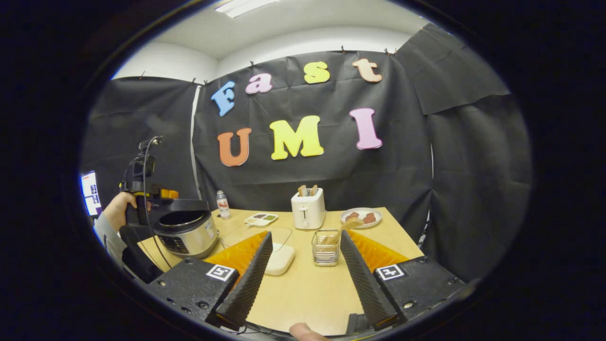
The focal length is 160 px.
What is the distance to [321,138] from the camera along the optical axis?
935 millimetres

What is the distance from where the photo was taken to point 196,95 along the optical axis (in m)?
0.993

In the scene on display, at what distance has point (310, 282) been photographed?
29.7cm

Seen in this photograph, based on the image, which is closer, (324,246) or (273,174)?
(324,246)

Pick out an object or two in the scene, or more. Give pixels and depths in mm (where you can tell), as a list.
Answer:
- rice cooker (185,232): 327 mm
- wooden spoon (348,226)
- chopstick holder (325,247): 371 mm
- table (307,289)

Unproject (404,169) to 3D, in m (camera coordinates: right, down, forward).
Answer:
(0.638, -0.029, 0.815)

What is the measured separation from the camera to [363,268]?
76 mm

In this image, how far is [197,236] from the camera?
1.189 feet

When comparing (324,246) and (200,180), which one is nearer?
(324,246)

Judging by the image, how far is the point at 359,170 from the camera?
884 mm

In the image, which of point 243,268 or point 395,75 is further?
point 395,75

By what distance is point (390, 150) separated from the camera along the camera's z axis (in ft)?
2.716

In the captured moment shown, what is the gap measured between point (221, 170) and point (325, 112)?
2.994 feet

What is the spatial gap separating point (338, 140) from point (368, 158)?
226 millimetres

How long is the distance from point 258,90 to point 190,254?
125.1 cm

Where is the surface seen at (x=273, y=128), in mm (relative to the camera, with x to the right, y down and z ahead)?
(-217, -363, 1004)

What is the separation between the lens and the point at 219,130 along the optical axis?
104.5 centimetres

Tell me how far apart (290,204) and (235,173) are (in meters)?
0.488
